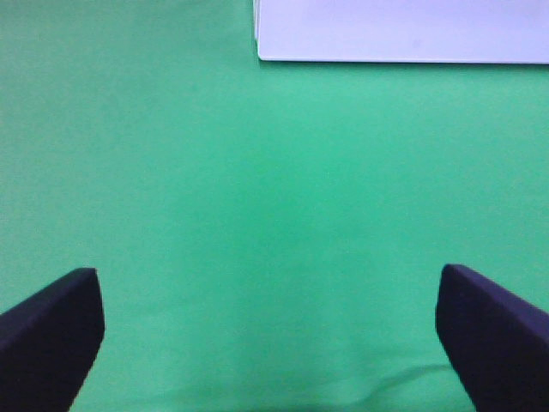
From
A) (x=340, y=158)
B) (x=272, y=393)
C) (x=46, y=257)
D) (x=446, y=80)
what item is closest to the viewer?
(x=272, y=393)

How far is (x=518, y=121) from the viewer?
1.463 feet

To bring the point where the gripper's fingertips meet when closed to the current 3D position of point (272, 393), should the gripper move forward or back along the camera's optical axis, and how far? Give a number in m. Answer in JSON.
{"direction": "forward", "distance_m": 0.195}

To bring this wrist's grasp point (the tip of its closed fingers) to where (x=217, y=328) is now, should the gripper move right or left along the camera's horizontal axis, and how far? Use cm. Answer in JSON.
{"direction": "left", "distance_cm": 4.4}

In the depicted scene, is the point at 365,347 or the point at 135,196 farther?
the point at 135,196

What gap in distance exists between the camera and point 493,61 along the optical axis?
475 mm

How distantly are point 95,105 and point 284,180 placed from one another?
0.21m

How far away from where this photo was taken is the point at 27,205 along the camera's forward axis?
38.5cm

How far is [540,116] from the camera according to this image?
451 millimetres

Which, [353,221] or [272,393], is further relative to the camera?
[353,221]

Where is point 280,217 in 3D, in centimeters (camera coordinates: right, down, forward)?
(0.7, 2.8, 38.6)

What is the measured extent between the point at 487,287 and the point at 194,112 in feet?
1.24

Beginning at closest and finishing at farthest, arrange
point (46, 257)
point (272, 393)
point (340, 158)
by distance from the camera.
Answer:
point (272, 393) < point (46, 257) < point (340, 158)

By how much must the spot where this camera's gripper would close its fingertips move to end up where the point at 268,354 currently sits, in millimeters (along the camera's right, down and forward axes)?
(-3, 97, 208)

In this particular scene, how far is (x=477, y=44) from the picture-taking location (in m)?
0.46

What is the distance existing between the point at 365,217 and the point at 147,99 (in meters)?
0.26

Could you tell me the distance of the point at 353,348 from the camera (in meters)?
0.33

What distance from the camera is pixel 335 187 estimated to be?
1.321 feet

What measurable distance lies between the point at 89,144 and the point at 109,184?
0.171ft

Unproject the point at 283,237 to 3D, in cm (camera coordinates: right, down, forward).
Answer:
(0.9, 4.5, 37.7)

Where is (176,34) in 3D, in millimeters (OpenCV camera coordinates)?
(-112, -176, 492)

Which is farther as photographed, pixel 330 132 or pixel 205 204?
pixel 330 132

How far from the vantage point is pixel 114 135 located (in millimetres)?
424

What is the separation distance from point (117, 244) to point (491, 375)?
1.079 ft

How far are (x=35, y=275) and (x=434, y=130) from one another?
15.56 inches

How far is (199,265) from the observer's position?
0.36m

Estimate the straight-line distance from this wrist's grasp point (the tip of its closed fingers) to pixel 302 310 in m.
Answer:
0.24
